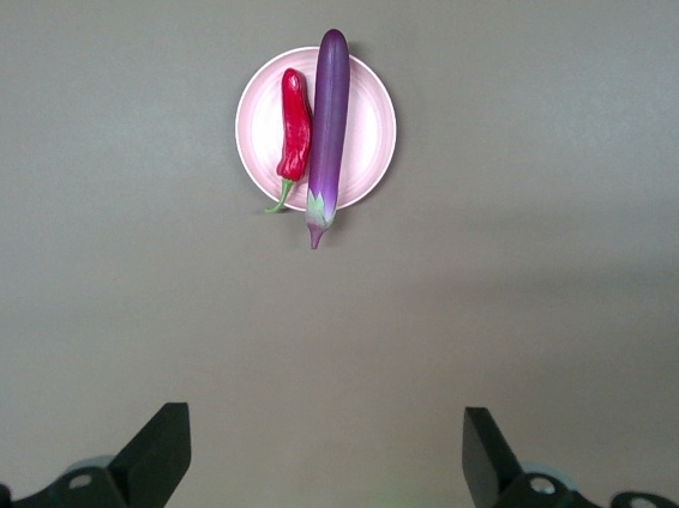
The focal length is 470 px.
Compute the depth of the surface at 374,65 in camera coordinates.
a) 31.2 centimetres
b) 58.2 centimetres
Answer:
b
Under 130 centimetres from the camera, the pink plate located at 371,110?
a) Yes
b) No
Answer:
a
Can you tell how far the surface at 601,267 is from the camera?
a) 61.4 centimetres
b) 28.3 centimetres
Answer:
a
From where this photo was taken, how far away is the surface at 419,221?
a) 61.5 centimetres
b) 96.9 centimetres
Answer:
a
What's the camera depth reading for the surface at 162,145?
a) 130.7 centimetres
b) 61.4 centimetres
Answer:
b
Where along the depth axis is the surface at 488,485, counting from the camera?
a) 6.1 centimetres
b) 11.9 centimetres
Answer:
b
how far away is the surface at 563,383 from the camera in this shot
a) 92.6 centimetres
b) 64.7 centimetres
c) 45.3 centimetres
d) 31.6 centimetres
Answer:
b
